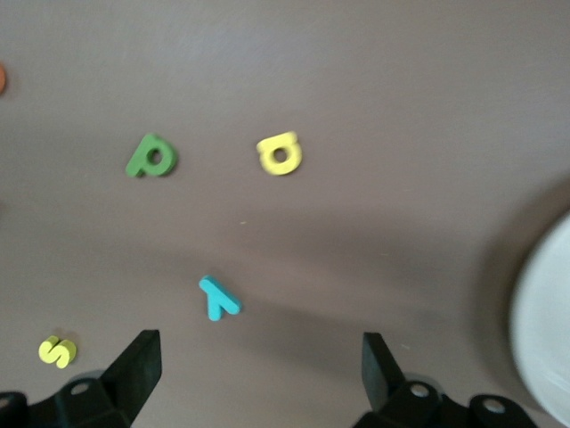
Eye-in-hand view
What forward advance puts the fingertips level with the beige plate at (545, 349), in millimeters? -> 71 millimeters
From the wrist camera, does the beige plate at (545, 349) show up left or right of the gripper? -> right
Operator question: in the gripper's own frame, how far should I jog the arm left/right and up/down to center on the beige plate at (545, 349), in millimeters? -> right: 194 millimeters and down: 43 millimeters
